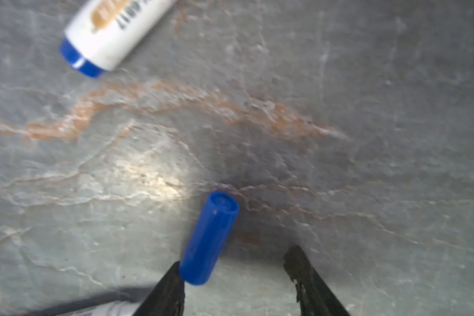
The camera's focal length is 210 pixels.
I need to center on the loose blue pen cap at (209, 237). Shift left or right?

Left, that's it.

